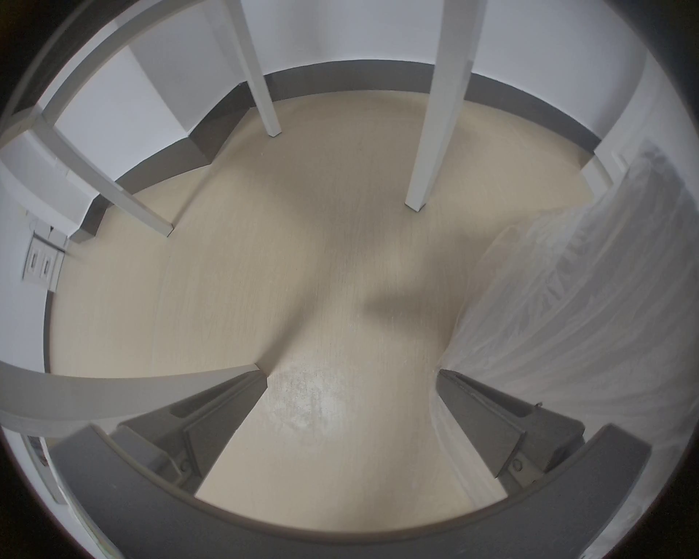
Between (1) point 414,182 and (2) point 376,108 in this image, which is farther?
(2) point 376,108

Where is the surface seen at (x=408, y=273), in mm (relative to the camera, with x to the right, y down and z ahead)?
(76, -9, 238)

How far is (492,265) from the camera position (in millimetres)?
226

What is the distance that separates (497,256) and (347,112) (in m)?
0.452

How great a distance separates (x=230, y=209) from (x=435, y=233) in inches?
13.92

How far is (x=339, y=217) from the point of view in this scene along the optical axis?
271 mm

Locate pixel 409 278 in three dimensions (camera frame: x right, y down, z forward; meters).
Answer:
(0.076, -0.001, 0.236)

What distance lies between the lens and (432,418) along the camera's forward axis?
184mm

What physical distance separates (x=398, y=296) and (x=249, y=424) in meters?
0.265

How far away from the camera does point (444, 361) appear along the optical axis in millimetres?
203

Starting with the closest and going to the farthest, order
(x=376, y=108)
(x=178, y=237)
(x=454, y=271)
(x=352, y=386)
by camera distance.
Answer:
(x=352, y=386), (x=454, y=271), (x=178, y=237), (x=376, y=108)

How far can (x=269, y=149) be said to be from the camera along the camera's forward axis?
1.125ft

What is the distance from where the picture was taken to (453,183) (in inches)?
10.88

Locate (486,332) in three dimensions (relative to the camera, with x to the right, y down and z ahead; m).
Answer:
(0.166, 0.064, 0.192)

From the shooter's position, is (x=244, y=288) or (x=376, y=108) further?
(x=376, y=108)

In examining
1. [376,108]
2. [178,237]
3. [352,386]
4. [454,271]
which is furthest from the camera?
[376,108]

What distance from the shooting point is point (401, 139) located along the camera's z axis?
318 millimetres

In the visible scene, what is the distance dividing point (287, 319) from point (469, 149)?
0.467m

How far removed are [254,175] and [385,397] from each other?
1.420 feet

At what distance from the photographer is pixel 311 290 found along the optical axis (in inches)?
9.55

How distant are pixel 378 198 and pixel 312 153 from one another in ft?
0.577

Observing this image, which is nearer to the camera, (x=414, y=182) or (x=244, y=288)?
(x=414, y=182)

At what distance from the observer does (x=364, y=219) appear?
266 mm
